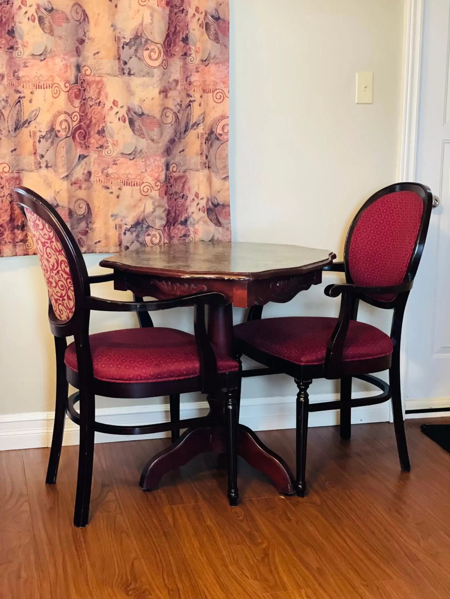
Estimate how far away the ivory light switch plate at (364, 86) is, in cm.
250.0
